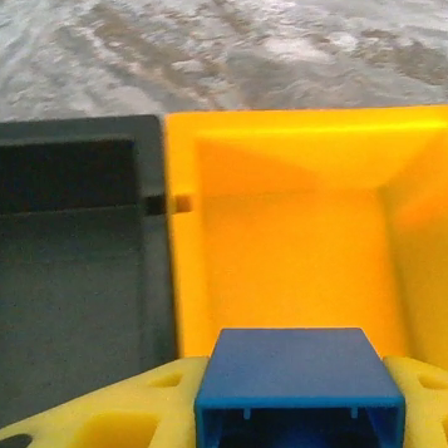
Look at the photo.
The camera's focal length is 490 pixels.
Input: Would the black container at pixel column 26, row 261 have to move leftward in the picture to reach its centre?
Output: no
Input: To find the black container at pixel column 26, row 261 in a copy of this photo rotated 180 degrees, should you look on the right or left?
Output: right
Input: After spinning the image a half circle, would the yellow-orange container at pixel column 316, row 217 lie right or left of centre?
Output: left
